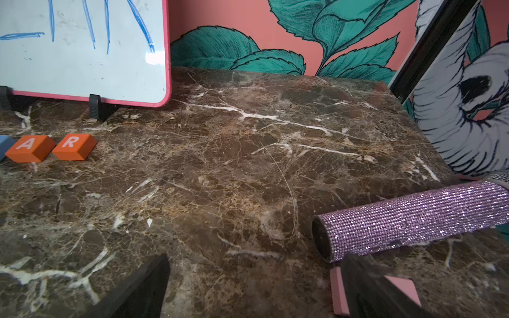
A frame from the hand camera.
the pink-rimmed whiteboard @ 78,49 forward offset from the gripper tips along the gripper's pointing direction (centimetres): 22
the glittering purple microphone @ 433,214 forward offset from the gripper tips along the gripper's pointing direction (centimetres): 6
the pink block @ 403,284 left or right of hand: right
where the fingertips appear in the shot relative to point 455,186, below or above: below
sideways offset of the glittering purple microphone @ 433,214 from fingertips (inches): 6 to the right
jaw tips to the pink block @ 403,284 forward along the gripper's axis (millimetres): 26
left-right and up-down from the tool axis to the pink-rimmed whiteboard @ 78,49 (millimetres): 244 to the left / 110 up
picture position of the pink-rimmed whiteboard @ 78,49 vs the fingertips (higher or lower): higher
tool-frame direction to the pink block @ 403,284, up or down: down
